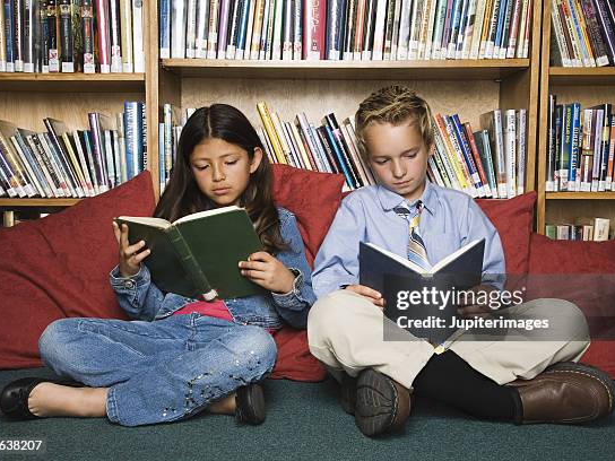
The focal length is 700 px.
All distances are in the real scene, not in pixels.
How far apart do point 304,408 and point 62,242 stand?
81 centimetres

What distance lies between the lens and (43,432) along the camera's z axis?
51.9 inches

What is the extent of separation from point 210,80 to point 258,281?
1.04 meters

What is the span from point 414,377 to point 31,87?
1595 mm

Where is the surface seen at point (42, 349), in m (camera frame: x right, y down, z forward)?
(-0.54, 0.25, 1.46)

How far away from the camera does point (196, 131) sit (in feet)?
5.55

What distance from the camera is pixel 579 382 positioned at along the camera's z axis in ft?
4.40

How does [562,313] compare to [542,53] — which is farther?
[542,53]

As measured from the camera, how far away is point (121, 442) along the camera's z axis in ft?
4.19

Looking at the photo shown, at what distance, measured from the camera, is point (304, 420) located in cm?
141

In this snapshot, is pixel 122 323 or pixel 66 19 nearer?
pixel 122 323

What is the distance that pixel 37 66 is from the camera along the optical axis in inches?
80.2

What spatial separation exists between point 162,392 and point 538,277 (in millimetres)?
1019

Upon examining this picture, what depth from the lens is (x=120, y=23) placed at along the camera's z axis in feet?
6.61

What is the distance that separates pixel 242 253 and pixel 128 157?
78 cm

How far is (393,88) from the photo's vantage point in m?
1.82

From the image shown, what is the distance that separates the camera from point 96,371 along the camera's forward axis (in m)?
1.42

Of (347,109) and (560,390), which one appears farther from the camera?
(347,109)

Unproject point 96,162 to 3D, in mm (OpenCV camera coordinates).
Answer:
(-621, -201, 2083)

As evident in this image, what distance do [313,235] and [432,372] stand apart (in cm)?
57

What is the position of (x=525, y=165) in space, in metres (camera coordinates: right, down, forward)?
(0.63, -0.19, 2.02)
